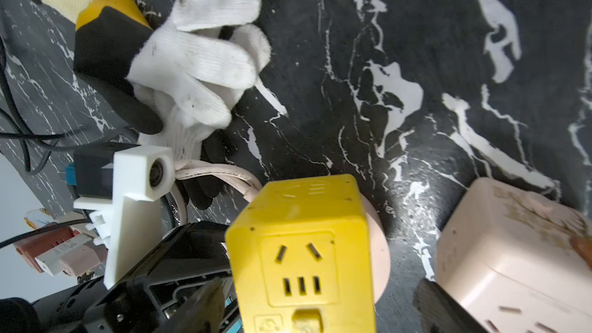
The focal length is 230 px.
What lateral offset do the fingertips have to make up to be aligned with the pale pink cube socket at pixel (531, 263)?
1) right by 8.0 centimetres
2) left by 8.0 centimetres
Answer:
1
